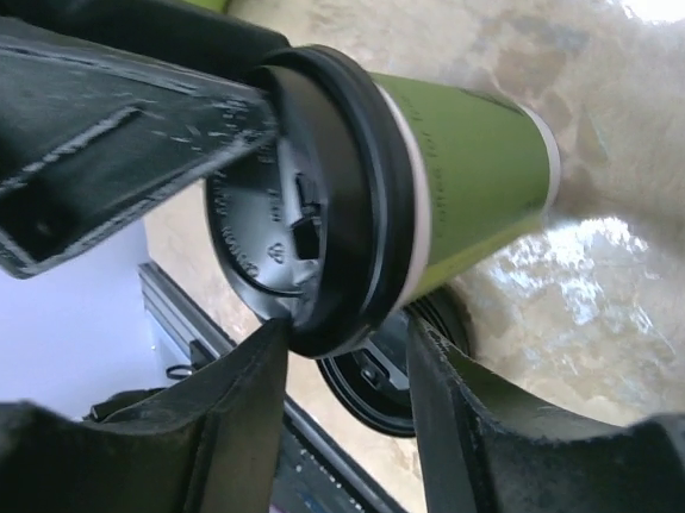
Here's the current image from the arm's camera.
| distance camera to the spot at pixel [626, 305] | 17.9 centimetres. |
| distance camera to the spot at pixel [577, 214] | 18.7 centimetres. |
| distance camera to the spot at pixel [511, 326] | 22.4 centimetres. |
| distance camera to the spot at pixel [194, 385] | 9.1 centimetres. |
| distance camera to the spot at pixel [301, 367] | 40.1 centimetres. |
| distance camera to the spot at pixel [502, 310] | 22.6 centimetres. |
